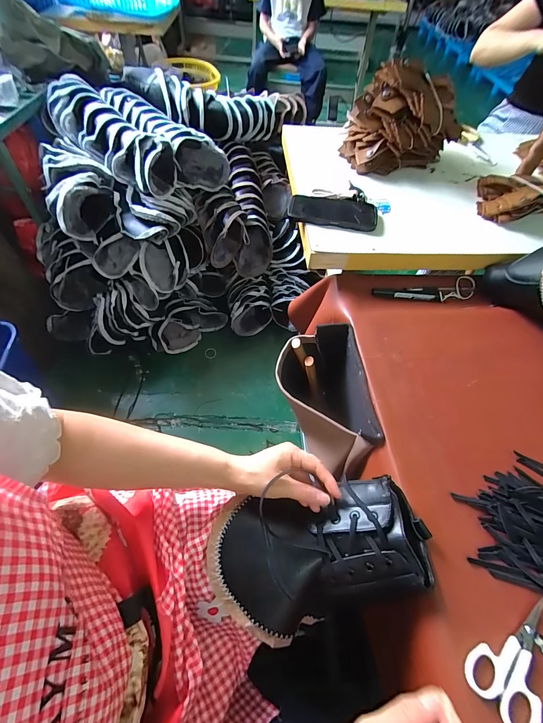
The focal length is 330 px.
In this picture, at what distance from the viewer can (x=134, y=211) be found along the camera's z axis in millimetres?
1032

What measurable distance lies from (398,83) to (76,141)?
0.992 metres

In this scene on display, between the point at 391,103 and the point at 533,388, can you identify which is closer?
the point at 533,388

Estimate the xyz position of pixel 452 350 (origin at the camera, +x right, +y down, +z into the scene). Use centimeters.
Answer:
(29.1, -1.7, 52.5)

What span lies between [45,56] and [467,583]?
73.32 inches

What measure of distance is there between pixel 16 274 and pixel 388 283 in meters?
1.207

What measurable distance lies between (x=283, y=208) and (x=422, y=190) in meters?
0.865

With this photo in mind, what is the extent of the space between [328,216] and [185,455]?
504 millimetres

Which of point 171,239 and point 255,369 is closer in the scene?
point 171,239

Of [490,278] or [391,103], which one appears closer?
[490,278]

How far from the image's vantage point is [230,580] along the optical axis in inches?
14.42

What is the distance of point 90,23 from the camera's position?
1415 mm

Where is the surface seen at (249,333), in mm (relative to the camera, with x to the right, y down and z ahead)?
(-95, -119, 1415)

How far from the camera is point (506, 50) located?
1.084 metres

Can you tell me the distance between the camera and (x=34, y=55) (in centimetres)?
115.4

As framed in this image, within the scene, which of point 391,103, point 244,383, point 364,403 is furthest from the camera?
point 244,383

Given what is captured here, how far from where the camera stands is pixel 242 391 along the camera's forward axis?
1.249 meters

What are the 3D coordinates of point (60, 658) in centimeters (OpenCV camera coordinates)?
(-13.2, 18.6, 20.5)

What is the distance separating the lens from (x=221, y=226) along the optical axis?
1.231 m

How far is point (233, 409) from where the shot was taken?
3.957 feet

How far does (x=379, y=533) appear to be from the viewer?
34.7cm

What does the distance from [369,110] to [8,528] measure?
0.904 metres

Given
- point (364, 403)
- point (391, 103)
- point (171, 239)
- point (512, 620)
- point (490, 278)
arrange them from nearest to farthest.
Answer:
point (512, 620) → point (364, 403) → point (490, 278) → point (391, 103) → point (171, 239)
